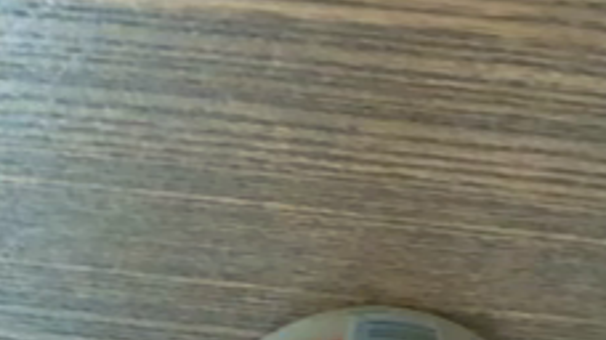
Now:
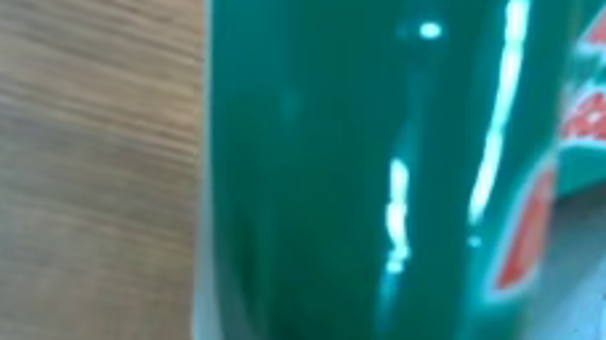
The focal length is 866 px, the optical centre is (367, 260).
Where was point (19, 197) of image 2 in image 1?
out of view
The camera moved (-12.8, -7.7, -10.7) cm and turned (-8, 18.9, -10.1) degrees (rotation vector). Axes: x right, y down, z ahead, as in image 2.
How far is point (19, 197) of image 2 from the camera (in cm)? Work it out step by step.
In image 1: out of view, so can't triangulate
Depth by eye: about 18.6 cm
